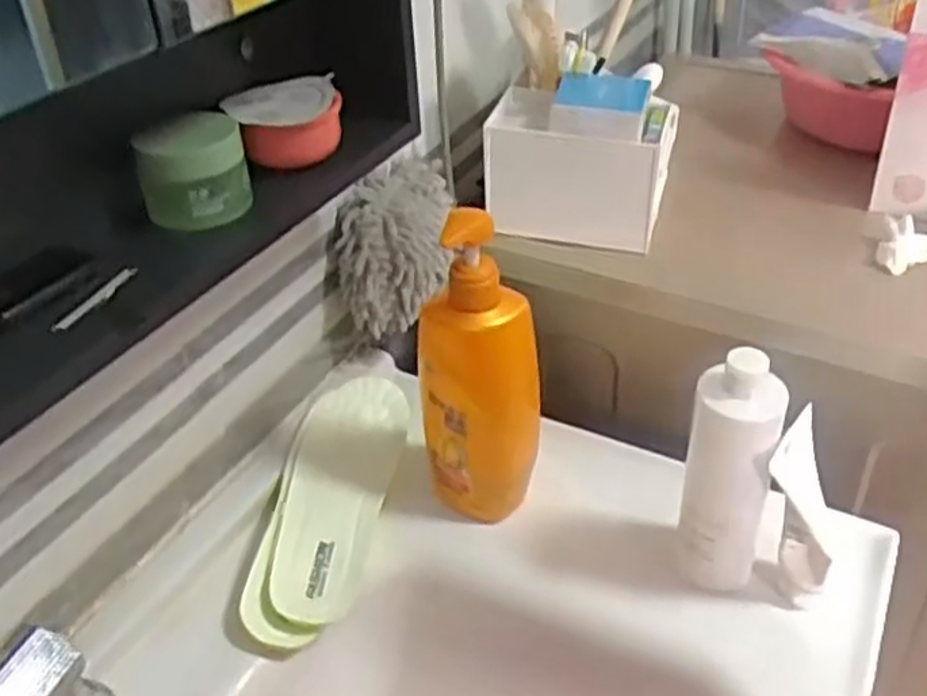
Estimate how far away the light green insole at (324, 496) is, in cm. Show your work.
Edge pixels: (372, 375), (280, 650)
True size ~ 23.5 cm
Size in pixels = sqrt((372 - 280)**2 + (650 - 375)**2) = 290 px
Focal length ~ 900 px
Depth = focal length * true size / size in pixels = 900 * 23.5 / 290 = 72.9 cm
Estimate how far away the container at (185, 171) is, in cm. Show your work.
Edge pixels: (180, 115), (205, 230)
True size ~ 7.1 cm
Size in pixels = sqrt((205 - 180)**2 + (230 - 115)**2) = 118 px
Depth = focal length * true size / size in pixels = 900 * 7.1 / 118 = 54.2 cm
